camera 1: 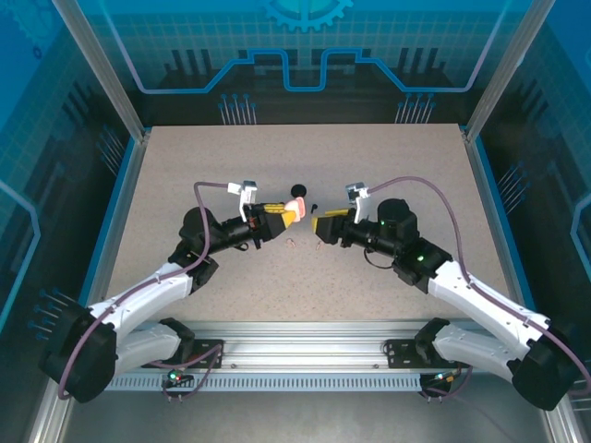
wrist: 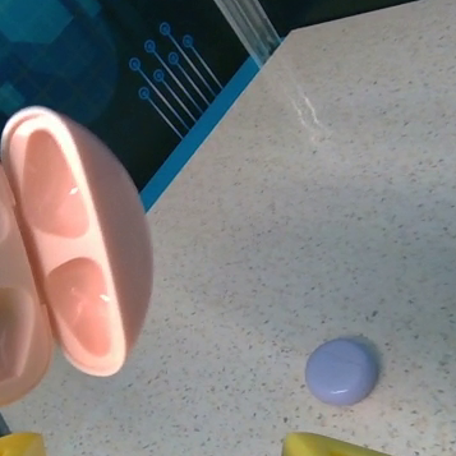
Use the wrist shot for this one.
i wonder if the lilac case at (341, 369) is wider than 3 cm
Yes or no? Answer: yes
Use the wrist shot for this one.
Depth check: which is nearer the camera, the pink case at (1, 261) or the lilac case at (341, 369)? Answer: pink case
